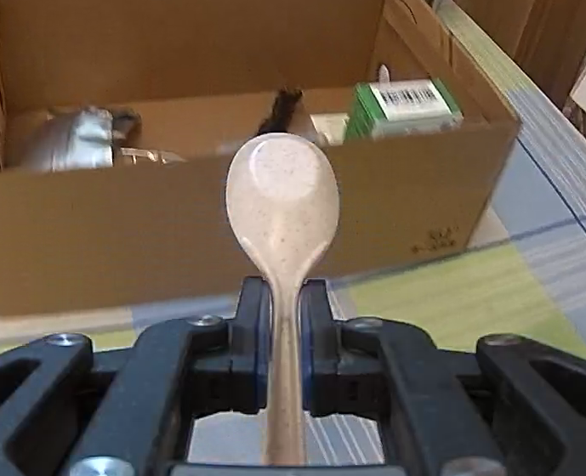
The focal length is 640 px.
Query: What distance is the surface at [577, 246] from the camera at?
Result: 48.8 cm
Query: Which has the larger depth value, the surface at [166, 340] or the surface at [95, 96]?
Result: the surface at [95, 96]
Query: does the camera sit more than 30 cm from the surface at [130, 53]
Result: yes
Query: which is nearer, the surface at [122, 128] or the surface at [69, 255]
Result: the surface at [69, 255]
